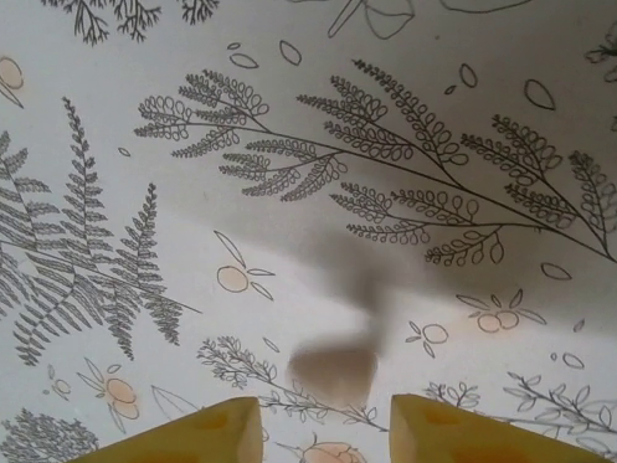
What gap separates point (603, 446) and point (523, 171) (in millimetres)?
74

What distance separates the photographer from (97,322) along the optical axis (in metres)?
0.15

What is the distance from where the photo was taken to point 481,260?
104 mm

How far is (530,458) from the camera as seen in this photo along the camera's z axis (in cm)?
6.6

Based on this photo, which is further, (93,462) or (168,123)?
(168,123)

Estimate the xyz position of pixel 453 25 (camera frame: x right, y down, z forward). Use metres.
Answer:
(0.026, -0.037, 0.086)

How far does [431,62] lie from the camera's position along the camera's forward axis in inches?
3.54

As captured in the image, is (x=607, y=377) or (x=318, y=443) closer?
(x=607, y=377)

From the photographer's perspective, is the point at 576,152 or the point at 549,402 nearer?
the point at 576,152

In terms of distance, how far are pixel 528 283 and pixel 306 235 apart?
5.0 cm

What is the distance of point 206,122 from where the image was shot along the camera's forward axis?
109 mm

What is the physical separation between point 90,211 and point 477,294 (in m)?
0.10

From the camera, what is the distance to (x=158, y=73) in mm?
107

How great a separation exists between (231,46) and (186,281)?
62 mm

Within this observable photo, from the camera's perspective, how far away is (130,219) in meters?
0.13

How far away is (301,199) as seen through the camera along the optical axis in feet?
0.36

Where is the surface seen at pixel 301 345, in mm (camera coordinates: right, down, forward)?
(-2, 30, 129)
